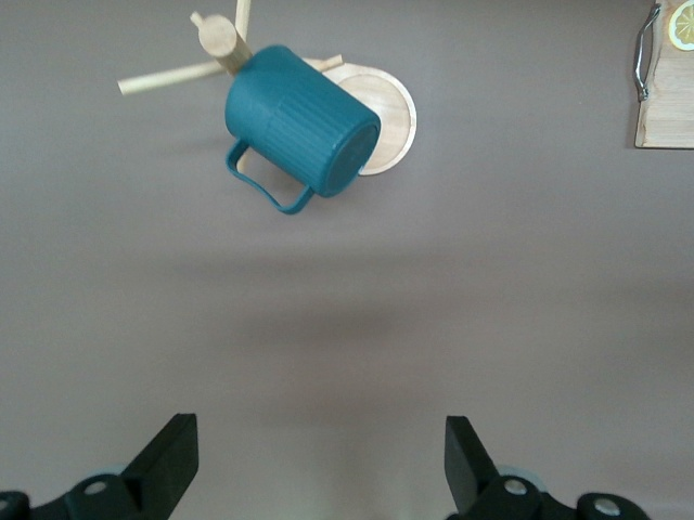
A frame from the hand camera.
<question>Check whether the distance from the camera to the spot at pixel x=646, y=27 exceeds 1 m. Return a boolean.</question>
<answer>False</answer>
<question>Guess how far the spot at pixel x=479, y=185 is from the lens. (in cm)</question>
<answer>~58.5 cm</answer>
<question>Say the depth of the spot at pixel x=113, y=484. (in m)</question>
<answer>~0.105 m</answer>
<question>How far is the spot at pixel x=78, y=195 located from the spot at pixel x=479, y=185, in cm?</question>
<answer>~54.8 cm</answer>
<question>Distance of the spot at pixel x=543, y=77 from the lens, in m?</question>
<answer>~0.559 m</answer>
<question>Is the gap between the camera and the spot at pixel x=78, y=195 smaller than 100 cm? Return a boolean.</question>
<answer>True</answer>
